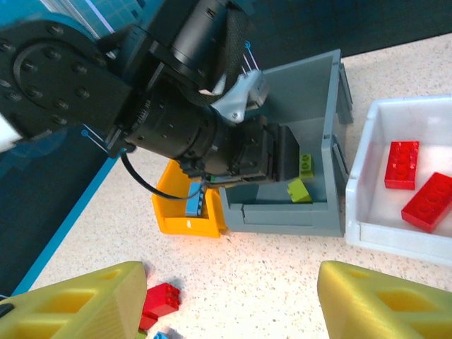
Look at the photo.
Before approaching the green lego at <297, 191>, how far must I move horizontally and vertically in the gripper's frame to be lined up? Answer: Right by 3.7 in; down by 4.6 in.
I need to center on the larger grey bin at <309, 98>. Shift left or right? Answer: Right.
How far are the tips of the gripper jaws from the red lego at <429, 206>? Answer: About 11.6 in.
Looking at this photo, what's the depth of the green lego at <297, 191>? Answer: About 14.8 in.
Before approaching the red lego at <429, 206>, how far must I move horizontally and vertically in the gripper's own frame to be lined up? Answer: Right by 8.5 in; down by 3.6 in.
